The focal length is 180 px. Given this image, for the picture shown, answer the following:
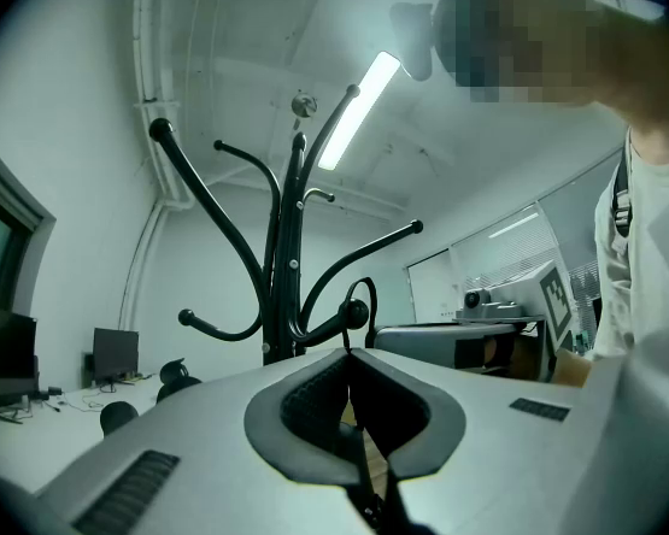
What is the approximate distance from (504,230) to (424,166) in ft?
5.20

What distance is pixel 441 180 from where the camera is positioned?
255.1 cm

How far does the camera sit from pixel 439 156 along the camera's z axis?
7.411ft

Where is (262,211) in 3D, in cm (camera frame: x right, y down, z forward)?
(-113.4, -86.7, 268.1)

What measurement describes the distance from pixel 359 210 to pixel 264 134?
199.7 centimetres

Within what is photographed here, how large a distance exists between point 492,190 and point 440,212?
0.87 metres

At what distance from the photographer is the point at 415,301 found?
299.4 cm

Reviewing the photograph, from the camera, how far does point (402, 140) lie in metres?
2.11

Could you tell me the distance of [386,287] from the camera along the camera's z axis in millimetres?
3097

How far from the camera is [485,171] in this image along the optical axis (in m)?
1.90

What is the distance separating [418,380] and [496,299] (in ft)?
0.49

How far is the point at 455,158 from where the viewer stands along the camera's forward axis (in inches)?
90.10

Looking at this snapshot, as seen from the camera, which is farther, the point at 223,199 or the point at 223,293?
the point at 223,199

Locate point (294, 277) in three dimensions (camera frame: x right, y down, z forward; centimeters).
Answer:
(-5.0, 1.3, 22.9)

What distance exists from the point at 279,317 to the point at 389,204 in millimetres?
3462

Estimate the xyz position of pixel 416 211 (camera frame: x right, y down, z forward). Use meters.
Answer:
(1.482, -1.019, 3.022)

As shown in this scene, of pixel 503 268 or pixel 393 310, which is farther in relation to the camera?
pixel 393 310

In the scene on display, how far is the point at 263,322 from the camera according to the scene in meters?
0.20

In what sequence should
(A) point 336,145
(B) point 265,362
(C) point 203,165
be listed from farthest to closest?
1. (C) point 203,165
2. (A) point 336,145
3. (B) point 265,362

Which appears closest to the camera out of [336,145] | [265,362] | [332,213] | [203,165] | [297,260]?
[265,362]

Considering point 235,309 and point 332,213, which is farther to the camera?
point 332,213

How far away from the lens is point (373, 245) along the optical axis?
0.26m

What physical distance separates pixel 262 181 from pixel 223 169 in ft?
2.11
